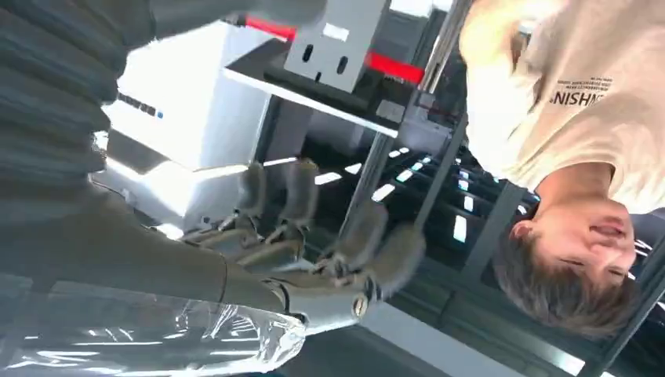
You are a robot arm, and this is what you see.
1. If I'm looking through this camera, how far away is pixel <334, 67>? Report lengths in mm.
863 mm
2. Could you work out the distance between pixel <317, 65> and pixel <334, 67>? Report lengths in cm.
4.3 cm
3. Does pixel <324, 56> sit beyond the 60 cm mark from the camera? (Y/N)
Y
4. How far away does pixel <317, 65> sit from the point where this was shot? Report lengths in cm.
86.7 cm
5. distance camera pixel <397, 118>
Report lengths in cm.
85.8 cm
